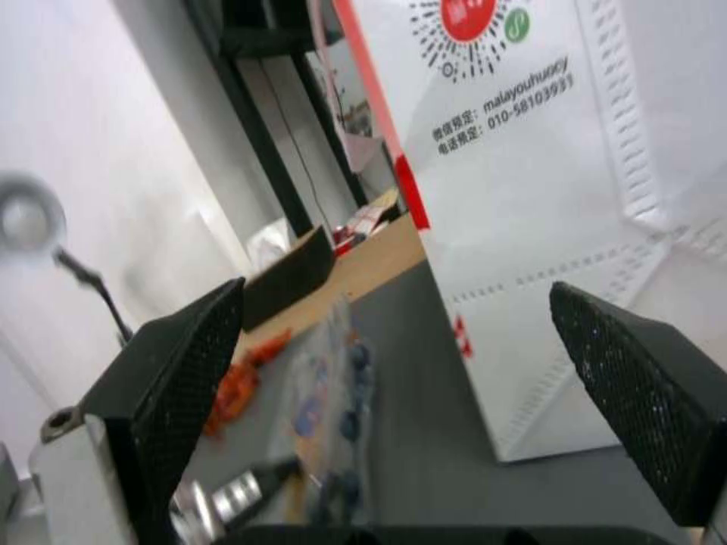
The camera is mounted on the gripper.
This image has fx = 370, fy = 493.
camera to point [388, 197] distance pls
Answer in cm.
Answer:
From where the picture was taken, point [388, 197] is about 136.1 cm away.
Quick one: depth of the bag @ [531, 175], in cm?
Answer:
The z-distance from the camera to the bag @ [531, 175] is 15.5 cm.
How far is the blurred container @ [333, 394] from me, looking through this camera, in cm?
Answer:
From the lens, the blurred container @ [333, 394] is about 34.5 cm away.
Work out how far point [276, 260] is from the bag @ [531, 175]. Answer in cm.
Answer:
The 3D distance between point [276, 260] and the bag @ [531, 175] comes to 64.9 cm.
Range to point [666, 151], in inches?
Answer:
From the viewpoint of this photo, point [666, 151] is 5.3 in away.
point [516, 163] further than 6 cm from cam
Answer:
Yes.
